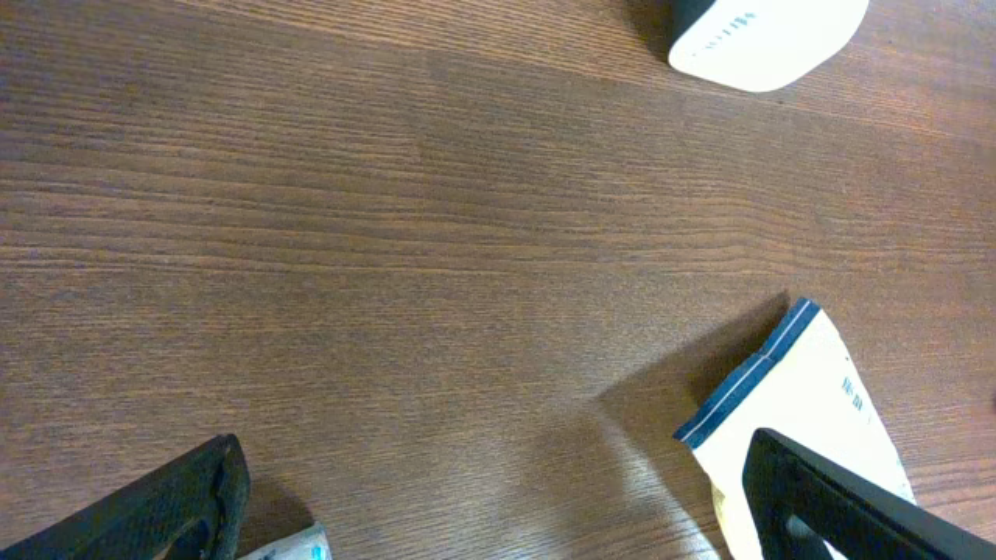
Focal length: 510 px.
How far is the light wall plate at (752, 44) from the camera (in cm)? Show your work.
Physical size ≈ 9.1 cm
Opposite edges: (673, 45), (842, 45)
Size in pixels = 842 - 673 = 169 px
Distance = focal length * physical size / size in pixels = 510 * 9.1 / 169 = 27.5 cm
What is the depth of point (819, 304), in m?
0.32
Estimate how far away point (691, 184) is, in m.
0.29
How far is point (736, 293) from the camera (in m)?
0.30
